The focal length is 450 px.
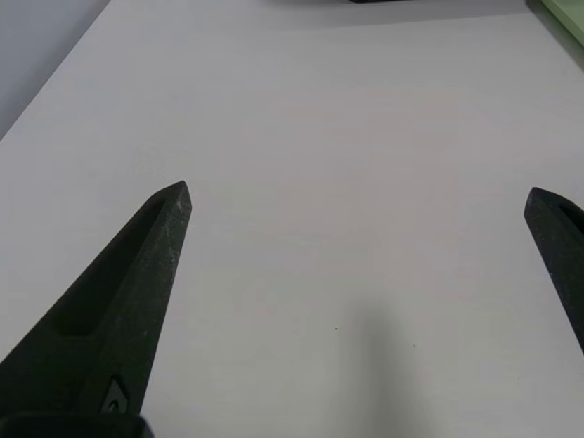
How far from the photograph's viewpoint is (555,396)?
0.16 metres

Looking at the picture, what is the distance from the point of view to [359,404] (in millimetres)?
170

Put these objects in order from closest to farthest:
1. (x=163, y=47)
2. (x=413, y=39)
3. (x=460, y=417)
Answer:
1. (x=460, y=417)
2. (x=413, y=39)
3. (x=163, y=47)

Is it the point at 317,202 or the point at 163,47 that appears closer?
the point at 317,202

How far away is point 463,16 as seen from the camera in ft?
1.26

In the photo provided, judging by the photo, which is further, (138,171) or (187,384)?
(138,171)

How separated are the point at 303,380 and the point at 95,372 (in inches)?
4.72

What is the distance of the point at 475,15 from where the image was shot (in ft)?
1.26

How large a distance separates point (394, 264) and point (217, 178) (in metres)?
0.12

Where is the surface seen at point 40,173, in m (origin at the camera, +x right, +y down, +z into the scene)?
(-0.158, -0.029, 0.295)

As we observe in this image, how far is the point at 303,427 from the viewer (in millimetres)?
167

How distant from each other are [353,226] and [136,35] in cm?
31.5

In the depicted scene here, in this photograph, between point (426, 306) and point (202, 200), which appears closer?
point (426, 306)

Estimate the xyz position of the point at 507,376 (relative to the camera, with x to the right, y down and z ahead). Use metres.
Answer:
(0.083, 0.060, 0.169)

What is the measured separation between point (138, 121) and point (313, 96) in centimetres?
12.4

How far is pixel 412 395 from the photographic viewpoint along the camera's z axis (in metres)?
0.17

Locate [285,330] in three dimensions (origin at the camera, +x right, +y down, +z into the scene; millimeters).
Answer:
(-2, 47, 196)

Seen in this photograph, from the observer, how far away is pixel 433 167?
0.835 feet

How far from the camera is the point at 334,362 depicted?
0.18 m

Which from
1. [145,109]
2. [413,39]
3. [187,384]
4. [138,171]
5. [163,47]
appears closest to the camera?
[187,384]

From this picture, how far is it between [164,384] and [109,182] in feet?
0.46

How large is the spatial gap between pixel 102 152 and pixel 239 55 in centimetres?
14.3

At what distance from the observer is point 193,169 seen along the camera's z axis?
0.28 meters
